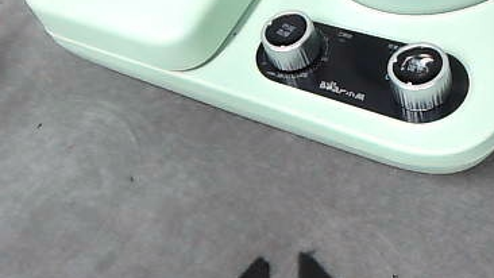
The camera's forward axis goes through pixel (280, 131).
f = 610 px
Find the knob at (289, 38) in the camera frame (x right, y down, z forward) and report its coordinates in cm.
0.5, -5.6, 36.6

